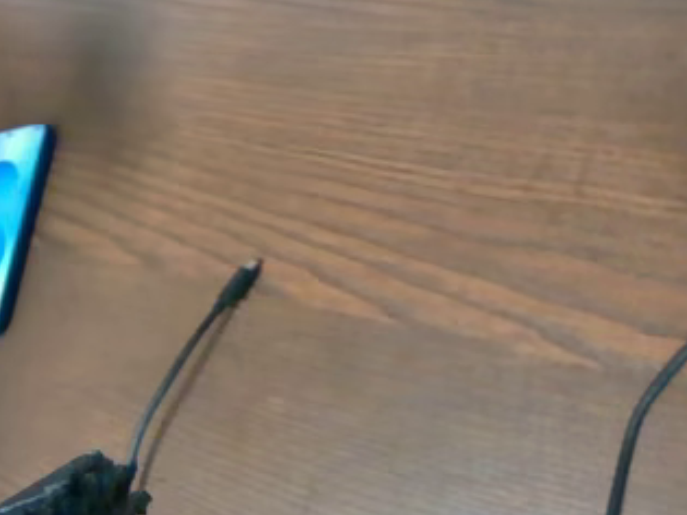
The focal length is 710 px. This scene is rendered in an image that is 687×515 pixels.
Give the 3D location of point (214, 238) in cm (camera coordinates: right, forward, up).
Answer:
(-7.4, 43.8, 1.1)

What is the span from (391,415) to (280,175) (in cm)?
16.3

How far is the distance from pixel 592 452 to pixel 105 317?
0.30 m

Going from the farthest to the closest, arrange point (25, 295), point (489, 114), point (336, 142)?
point (25, 295) > point (336, 142) > point (489, 114)

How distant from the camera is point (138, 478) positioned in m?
0.40

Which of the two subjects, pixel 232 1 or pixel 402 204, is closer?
pixel 402 204

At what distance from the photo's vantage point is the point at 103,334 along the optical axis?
0.45 metres

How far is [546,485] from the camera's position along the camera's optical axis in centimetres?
30.4

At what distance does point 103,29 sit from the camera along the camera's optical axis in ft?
1.83

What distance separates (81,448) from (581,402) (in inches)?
11.13

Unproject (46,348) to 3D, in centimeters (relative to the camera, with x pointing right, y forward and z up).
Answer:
(-17.9, 46.9, -5.5)

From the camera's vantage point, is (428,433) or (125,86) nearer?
(428,433)

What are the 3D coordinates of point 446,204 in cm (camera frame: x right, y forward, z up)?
(5.5, 37.3, 2.8)

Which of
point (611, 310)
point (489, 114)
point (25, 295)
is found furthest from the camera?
point (25, 295)

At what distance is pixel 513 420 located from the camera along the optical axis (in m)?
0.32

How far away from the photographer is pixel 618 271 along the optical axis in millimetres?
319

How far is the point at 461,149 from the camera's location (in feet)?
1.25

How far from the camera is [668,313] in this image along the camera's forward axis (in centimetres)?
30.2

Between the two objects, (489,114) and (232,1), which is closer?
(489,114)

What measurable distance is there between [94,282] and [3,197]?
11.0cm

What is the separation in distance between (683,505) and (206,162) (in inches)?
13.13

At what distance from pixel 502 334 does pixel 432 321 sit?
0.122 ft

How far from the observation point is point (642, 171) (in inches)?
12.96
